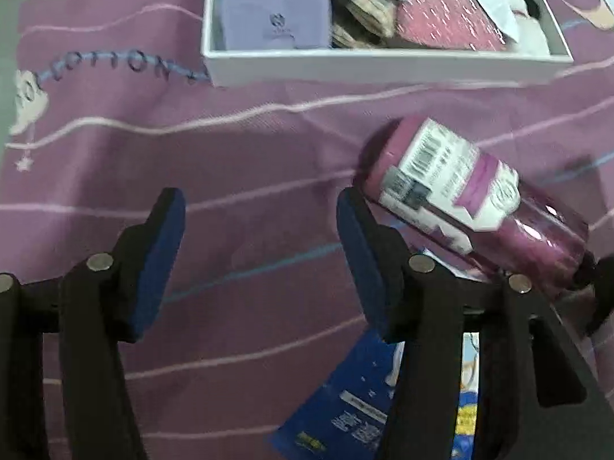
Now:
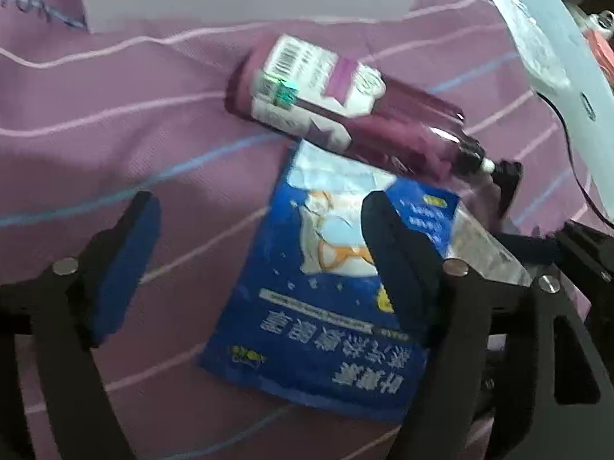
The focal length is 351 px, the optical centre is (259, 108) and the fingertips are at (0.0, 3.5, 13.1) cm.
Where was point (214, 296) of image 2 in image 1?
[301, 388]
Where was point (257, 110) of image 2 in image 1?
[385, 201]
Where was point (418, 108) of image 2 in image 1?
[547, 222]
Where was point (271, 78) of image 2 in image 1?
[404, 178]
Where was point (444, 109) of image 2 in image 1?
[572, 221]
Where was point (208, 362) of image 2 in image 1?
[275, 442]
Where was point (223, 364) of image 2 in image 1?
[288, 444]
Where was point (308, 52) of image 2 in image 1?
[448, 149]
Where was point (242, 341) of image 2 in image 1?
[311, 431]
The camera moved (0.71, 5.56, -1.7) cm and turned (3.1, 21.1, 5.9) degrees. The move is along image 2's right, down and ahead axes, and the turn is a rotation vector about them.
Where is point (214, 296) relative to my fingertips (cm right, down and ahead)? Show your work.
Same point in image 1: (301, 388)
Lens distortion: too large to triangulate
Estimated depth ≈ 13.8 cm
Right of the camera ≈ -2.0 cm
Down from the camera ≈ 8.3 cm
Offset = (right, down, depth) - fingertips = (-2.0, 8.3, 13.8) - (0.0, 3.5, 13.1) = (-2.0, 4.8, 0.7) cm
Between the fingers? no
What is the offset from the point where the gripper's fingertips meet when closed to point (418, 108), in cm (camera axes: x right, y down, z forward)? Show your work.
Same point in image 1: (547, 222)
Lens distortion: too large to triangulate
Estimated depth ≈ 18.2 cm
Right of the camera ≈ 8.9 cm
Down from the camera ≈ 0.0 cm
Offset = (right, down, depth) - fingertips = (8.9, 0.0, 18.2) - (0.0, 3.5, 13.1) = (8.9, -3.5, 5.1) cm
Between the fingers? no
